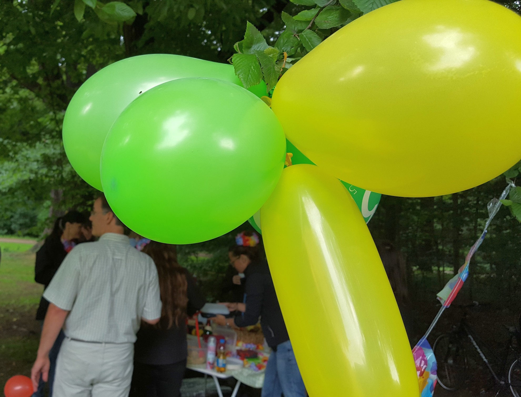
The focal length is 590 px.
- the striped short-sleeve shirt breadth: 1.6 feet
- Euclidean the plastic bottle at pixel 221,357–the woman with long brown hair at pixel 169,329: 1.4 feet
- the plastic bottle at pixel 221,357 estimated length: 0.6 feet
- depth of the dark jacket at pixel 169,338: 9.8 feet
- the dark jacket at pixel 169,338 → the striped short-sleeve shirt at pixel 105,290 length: 1.5 feet
